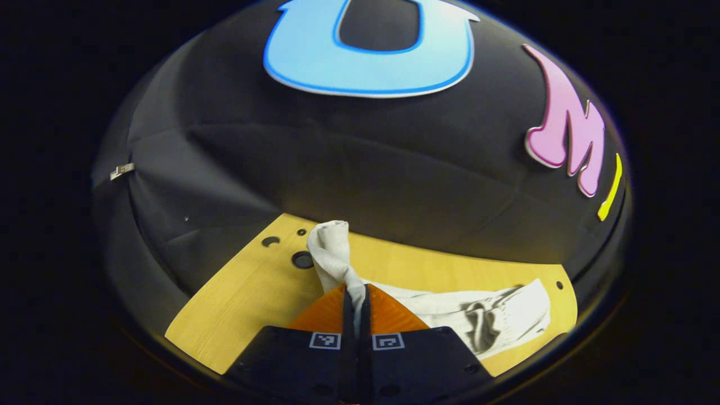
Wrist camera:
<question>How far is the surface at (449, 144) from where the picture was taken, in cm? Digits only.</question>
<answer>21.2</answer>
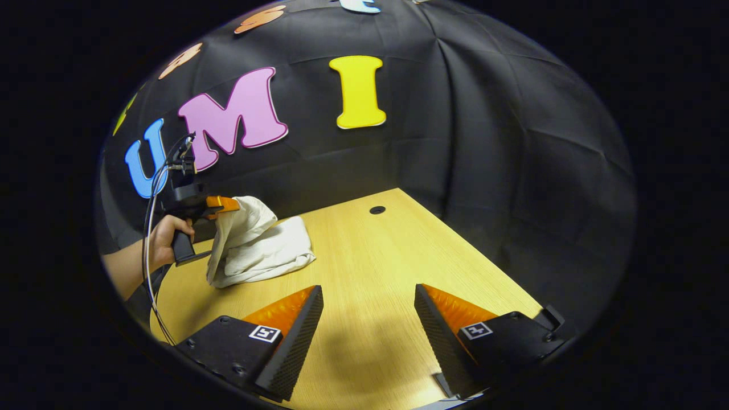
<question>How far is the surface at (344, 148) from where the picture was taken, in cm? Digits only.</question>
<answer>57.3</answer>
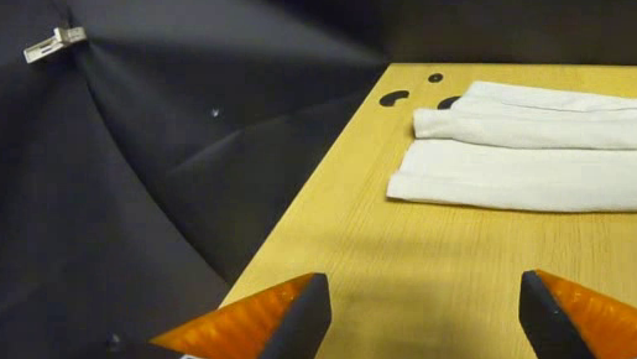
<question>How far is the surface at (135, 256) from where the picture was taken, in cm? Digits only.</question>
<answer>69.7</answer>
